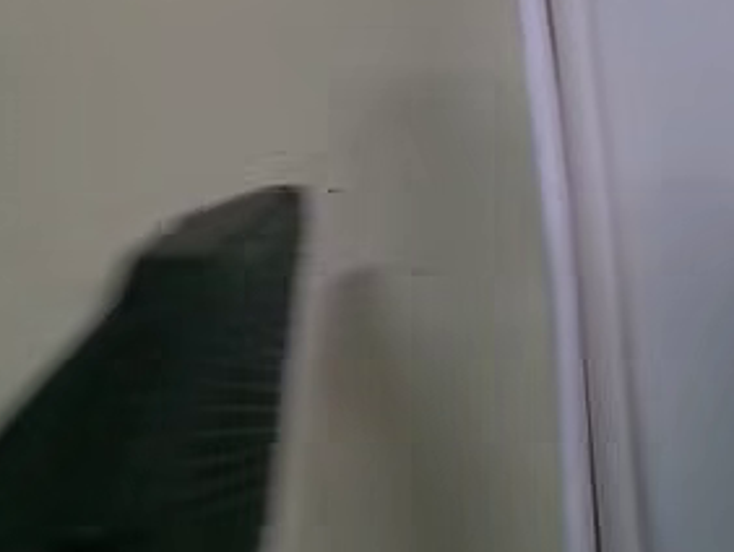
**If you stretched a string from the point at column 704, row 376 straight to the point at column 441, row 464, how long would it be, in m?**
0.030 meters

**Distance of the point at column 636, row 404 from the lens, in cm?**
10.0 centimeters

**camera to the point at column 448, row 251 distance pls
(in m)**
0.124 meters

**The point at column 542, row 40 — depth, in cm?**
11.2 centimeters

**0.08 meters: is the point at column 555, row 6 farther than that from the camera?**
yes

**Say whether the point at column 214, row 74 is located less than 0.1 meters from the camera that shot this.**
no

